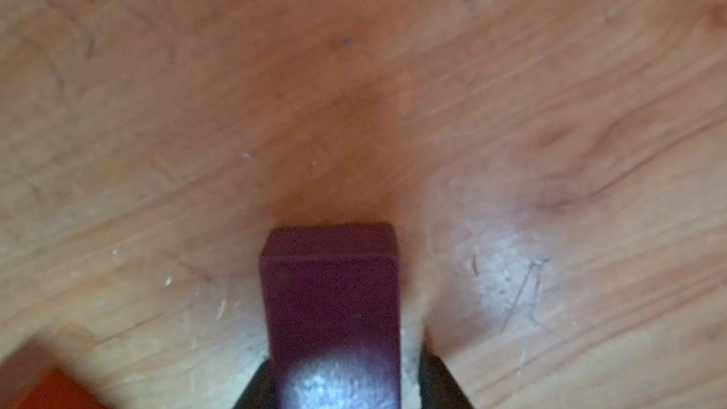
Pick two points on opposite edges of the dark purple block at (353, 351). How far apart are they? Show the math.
Actual span ≈ 2.8 cm
Edges: (271, 355), (399, 349)
Span in the image = √((399 - 271)² + (355 - 349)²) = 128 px
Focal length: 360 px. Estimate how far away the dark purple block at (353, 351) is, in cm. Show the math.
Distance = focal length × actual span / span in the image = 360 × 2.8 / 128 = 7.9 cm
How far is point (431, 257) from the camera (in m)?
0.090
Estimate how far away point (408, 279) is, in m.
0.092
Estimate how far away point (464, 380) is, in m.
0.101
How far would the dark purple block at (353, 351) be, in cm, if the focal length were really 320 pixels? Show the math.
Distance = focal length × actual span / span in the image = 320 × 2.8 / 128 = 7.0 cm
